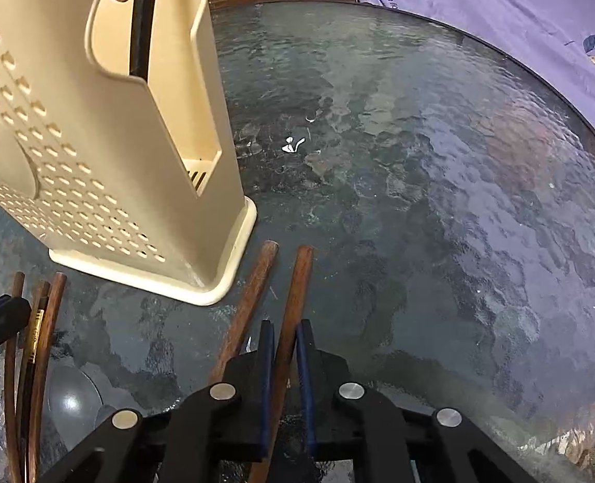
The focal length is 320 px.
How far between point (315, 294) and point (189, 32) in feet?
0.38

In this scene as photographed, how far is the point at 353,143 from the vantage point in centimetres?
19.6

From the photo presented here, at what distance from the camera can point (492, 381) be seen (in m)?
0.11

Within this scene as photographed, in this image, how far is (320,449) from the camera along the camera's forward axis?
0.06 meters

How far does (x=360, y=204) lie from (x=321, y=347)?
8.0 cm

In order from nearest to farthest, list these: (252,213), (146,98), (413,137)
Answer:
1. (146,98)
2. (252,213)
3. (413,137)

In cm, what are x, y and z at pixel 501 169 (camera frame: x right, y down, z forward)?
(13.8, -4.9, 18.0)

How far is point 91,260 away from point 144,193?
10.0 cm

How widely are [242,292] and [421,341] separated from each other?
0.274 ft

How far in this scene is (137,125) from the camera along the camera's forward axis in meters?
0.07

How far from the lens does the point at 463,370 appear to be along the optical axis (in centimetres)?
11.7

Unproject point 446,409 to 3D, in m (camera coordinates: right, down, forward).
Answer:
(0.038, 0.042, 0.066)

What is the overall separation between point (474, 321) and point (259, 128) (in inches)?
7.06

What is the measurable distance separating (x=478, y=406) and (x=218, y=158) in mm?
148

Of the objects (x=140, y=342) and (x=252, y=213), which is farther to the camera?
(x=252, y=213)

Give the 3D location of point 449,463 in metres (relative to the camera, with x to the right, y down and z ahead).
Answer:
(0.033, 0.046, 0.049)

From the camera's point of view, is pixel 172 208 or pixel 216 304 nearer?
pixel 172 208

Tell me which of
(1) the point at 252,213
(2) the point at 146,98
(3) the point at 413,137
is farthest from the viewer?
(3) the point at 413,137

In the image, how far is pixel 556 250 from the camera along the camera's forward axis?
0.14m

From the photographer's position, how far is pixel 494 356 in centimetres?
11.8

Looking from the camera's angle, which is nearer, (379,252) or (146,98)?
(146,98)

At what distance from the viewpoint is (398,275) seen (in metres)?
0.14

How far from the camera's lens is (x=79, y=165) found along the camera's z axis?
6.7 centimetres
